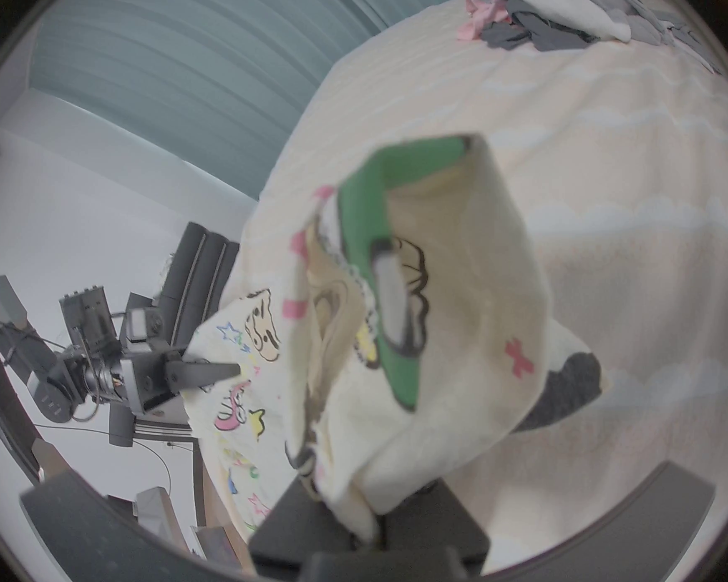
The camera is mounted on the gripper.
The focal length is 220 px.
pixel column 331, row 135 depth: 30.8 centimeters
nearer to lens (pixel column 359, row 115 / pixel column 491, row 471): Pixel column 491, row 471
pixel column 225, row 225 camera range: 158.5 centimeters
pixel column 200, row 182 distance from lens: 140.5 centimeters
